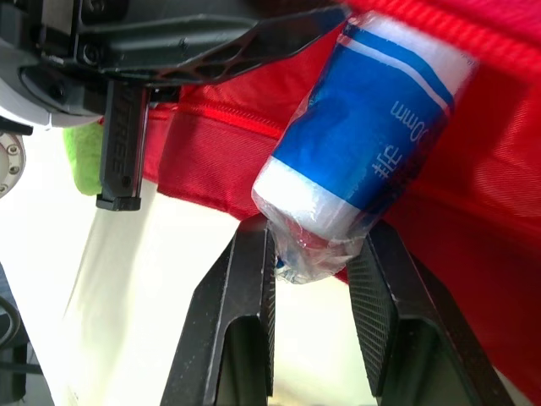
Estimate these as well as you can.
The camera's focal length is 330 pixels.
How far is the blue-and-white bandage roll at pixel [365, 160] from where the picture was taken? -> It's 0.066 m away.
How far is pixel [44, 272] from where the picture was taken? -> It's 0.311 m away.
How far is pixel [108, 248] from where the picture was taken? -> It's 0.234 m away.
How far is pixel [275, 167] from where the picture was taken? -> It's 0.073 m away.
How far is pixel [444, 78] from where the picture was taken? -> It's 0.065 m away.
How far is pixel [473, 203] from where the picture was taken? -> It's 0.090 m away.
